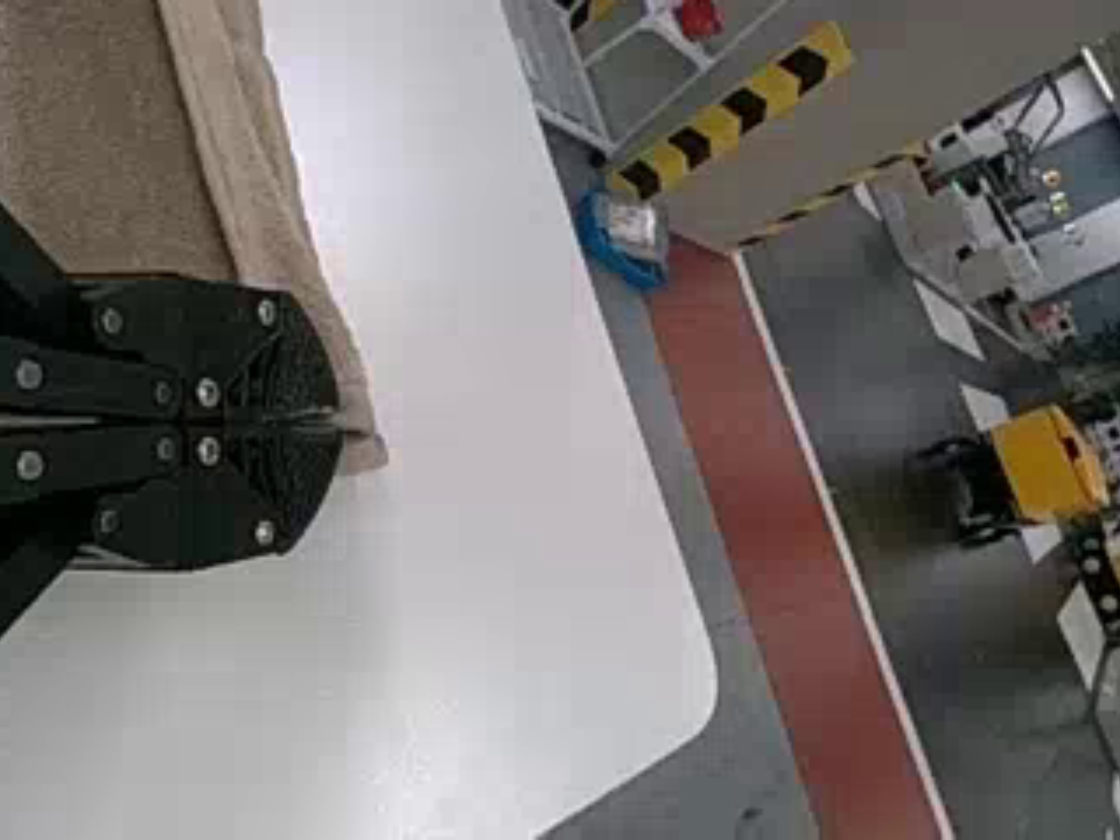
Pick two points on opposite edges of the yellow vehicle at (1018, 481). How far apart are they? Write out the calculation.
Real size ≈ 52.1 cm
Endpoints: (1001, 429), (1032, 522)
Size in the image = sqrt((1032 - 1001)^2 + (522 - 429)^2) = 98 px
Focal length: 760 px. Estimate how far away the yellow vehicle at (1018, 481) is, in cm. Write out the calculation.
Depth = focal length * real size / size in the image = 760 * 52.1 / 98 = 404.0 cm
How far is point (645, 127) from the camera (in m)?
2.30
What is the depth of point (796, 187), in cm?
261.7
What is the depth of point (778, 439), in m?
2.79
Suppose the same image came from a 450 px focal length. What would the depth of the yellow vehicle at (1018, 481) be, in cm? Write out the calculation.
Depth = focal length * real size / size in the image = 450 * 52.1 / 98 = 239.2 cm
